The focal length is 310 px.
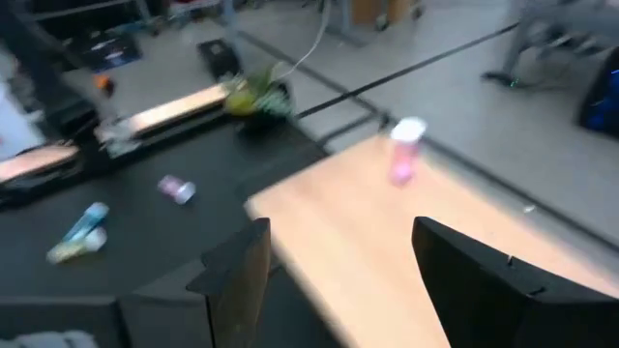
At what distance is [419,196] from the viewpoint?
32.2 cm

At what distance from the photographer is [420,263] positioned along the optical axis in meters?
0.100

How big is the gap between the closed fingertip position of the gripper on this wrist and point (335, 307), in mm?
162

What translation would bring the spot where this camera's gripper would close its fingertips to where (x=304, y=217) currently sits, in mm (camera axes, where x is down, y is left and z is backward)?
(23, 17, -205)

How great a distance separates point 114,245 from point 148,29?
14.155ft

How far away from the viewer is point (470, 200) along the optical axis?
31.2 cm

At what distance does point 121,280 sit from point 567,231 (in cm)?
175.6

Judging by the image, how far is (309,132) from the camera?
2.110 ft

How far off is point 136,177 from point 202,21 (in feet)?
13.584

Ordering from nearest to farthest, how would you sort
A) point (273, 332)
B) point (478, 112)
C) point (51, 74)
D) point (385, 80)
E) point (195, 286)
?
1. point (195, 286)
2. point (273, 332)
3. point (51, 74)
4. point (478, 112)
5. point (385, 80)

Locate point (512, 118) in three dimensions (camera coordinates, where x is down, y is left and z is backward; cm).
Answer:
(-38.6, -134.9, -207.5)

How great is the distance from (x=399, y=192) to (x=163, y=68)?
11.011 ft

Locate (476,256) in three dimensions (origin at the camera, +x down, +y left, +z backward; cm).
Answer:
(1.9, -3.9, -7.4)

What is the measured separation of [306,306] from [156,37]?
427.3 cm

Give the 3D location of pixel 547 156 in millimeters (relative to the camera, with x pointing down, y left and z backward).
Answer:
(-115, -1374, -1792)

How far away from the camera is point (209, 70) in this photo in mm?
2777

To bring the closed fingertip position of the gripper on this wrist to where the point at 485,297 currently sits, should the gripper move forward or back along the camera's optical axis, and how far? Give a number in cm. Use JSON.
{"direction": "back", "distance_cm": 4.1}

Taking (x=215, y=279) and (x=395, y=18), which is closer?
(x=215, y=279)

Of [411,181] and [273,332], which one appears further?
[273,332]

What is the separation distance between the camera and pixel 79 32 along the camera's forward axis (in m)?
3.451

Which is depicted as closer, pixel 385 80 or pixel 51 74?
pixel 51 74

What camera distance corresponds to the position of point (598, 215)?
1474 millimetres

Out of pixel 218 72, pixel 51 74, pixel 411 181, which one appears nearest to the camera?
pixel 411 181

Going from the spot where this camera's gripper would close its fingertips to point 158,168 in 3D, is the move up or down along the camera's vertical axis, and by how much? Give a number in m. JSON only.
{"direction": "up", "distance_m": 0.033}

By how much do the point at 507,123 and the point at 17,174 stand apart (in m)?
2.377

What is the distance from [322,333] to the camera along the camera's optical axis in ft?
1.223

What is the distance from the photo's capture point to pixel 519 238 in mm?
277
